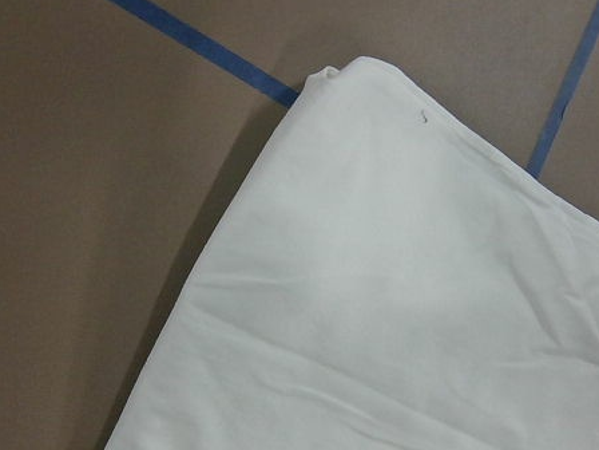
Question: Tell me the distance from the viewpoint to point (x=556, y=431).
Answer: About 14.2 inches from the camera.

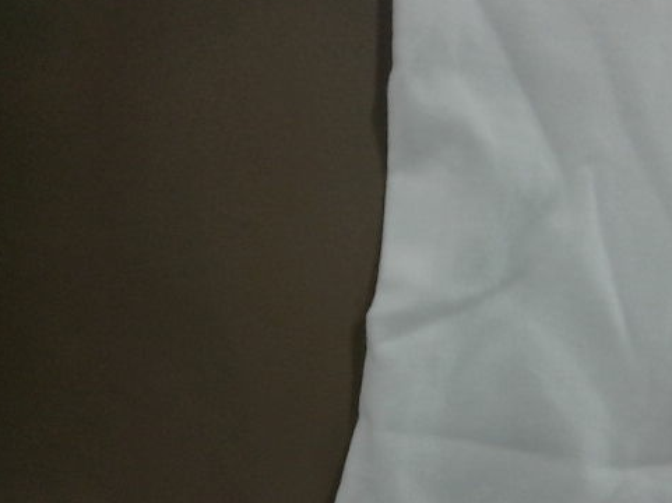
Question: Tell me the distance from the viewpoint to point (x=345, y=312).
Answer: About 6.1 inches from the camera.

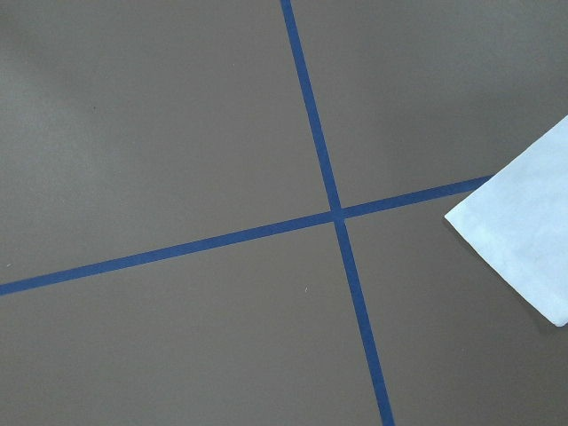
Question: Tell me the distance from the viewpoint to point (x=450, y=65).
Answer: About 15.5 inches from the camera.

